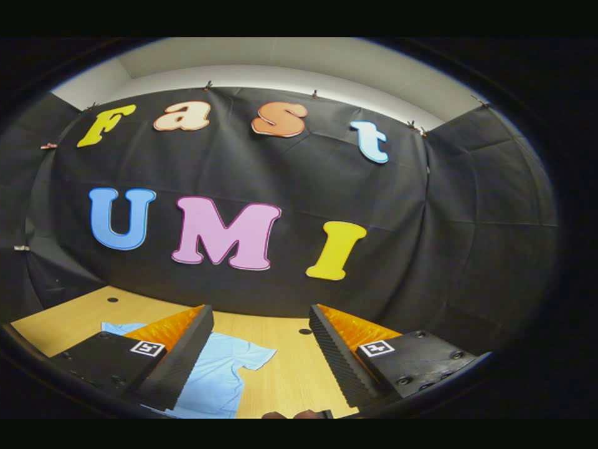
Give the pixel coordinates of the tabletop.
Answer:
[73,317]

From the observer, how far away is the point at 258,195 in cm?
65.2

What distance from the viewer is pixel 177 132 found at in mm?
552

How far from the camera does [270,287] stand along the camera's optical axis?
0.73 m

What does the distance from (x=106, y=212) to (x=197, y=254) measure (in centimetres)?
44.7

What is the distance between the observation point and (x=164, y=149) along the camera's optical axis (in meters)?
0.55

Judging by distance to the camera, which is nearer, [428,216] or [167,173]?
[167,173]

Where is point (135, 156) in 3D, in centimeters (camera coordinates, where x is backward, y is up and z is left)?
(-52.2, 30.8, 59.9)

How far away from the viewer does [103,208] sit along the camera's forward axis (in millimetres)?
501

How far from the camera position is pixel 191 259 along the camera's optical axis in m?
0.63

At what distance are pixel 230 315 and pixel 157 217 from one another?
0.55m

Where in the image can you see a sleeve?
(254, 357)

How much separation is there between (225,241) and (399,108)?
1.21 m

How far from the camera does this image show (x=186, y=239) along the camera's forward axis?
618mm

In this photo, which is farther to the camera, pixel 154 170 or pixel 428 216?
pixel 428 216

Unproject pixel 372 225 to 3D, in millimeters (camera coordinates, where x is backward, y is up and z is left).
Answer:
(-773, -3, -300)

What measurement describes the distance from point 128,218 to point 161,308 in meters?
0.47

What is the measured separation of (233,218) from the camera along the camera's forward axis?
0.65 m

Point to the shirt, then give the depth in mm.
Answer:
[217, 374], 393 mm
